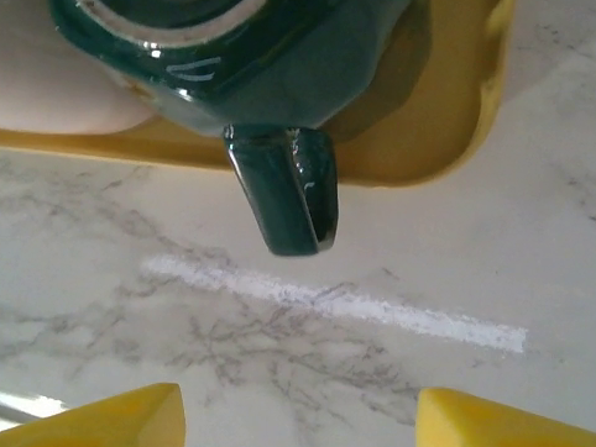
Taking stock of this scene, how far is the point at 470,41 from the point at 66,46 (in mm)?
134

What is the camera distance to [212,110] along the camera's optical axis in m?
0.09

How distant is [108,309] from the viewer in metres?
0.23

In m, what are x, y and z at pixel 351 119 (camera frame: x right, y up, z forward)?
(0.020, 0.039, 0.182)

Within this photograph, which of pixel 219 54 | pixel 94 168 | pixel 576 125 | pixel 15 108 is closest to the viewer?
pixel 219 54

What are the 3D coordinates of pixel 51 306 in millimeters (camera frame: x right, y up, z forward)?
(-121, -41, 238)

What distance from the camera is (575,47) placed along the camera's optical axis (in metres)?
0.17

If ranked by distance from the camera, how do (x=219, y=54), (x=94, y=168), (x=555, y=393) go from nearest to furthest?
(x=219, y=54), (x=555, y=393), (x=94, y=168)

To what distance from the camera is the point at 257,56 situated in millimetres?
80

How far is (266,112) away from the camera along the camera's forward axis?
0.10 metres

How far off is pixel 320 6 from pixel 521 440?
0.238 ft

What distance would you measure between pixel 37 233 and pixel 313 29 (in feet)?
0.66

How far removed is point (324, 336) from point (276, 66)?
0.15m

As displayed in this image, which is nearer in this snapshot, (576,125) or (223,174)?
(576,125)

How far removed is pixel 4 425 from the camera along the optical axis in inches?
10.24

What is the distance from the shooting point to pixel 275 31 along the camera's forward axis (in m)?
0.08

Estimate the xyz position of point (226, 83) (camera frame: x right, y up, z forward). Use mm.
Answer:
(-12, 24, 84)

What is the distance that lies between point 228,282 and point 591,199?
5.73 inches

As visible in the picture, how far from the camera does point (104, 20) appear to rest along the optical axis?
80 mm

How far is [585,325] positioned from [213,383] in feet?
0.52

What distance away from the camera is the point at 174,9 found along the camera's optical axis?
0.08 metres

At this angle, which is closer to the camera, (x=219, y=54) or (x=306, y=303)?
(x=219, y=54)
